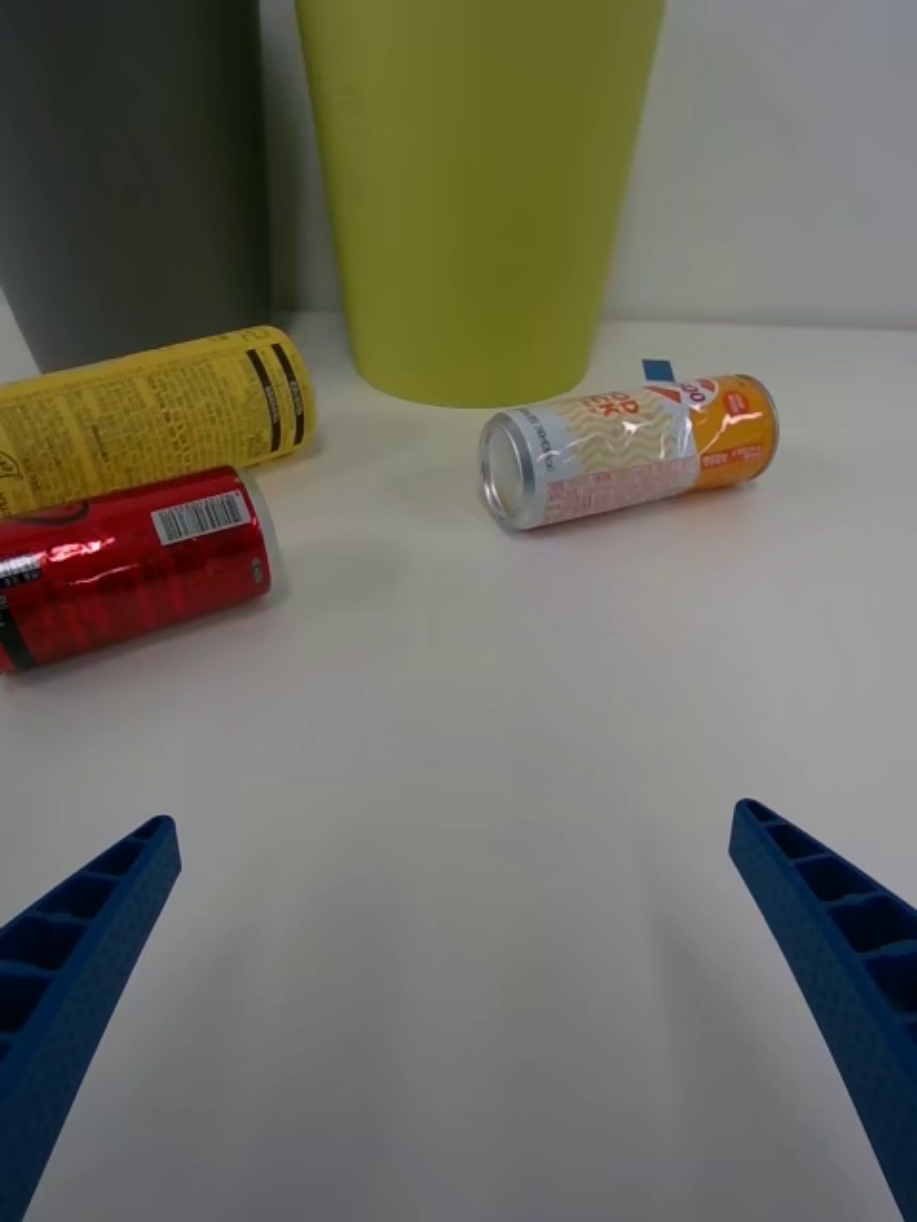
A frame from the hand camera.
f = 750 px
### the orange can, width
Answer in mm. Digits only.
49

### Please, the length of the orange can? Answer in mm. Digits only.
140

